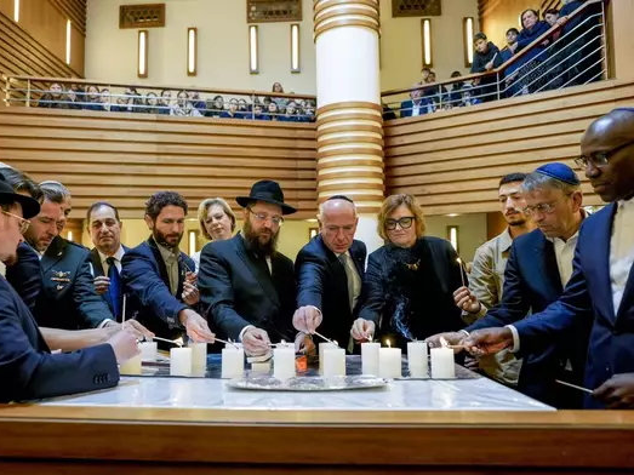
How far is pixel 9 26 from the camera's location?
9.89 m

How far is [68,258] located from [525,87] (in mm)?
6778

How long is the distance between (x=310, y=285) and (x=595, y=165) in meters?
1.43

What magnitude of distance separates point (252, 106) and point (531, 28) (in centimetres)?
445

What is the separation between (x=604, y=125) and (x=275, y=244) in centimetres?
167

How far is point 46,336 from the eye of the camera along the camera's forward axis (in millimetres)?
2060

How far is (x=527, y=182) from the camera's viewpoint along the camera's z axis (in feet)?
8.27

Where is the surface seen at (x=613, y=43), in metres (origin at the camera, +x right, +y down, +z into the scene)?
(3.45, -2.26, 6.67)

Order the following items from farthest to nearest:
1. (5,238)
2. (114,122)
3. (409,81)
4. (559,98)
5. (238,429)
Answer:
1. (409,81)
2. (114,122)
3. (559,98)
4. (5,238)
5. (238,429)

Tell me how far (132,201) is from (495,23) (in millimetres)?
8359

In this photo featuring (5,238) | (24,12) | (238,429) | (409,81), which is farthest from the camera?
(409,81)

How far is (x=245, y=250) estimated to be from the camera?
287 cm

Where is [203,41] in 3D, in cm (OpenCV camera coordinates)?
(-262, -450, 1300)

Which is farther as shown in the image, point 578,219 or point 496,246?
point 496,246

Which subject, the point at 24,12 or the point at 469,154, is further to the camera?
the point at 24,12

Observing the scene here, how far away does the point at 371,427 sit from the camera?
116 cm

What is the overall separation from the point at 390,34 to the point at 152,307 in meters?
11.5

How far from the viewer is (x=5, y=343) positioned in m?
1.38

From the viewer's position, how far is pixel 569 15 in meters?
6.77

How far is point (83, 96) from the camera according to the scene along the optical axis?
32.1ft

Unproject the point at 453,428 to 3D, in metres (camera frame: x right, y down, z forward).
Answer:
(0.28, 0.38, 1.15)

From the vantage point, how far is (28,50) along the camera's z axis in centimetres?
1057

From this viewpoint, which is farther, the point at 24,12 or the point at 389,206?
the point at 24,12
